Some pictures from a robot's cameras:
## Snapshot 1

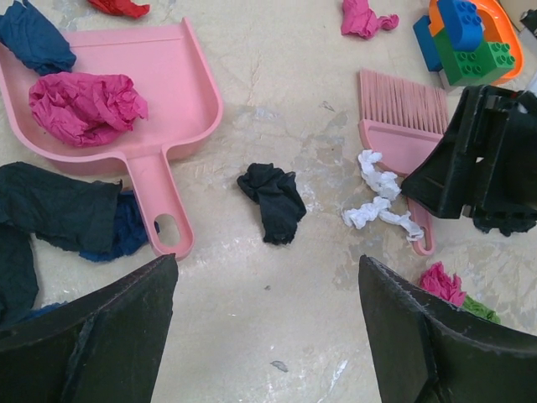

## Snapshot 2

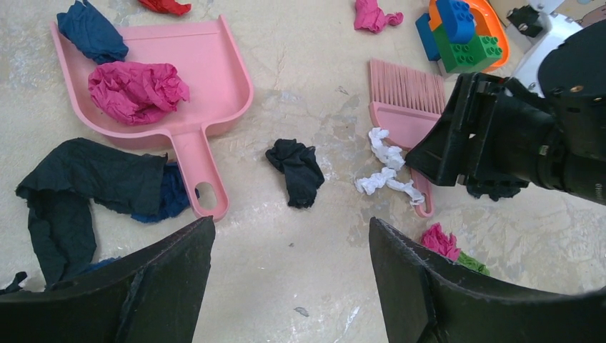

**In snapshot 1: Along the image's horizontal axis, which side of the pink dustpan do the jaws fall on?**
right

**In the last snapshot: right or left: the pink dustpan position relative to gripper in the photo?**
left

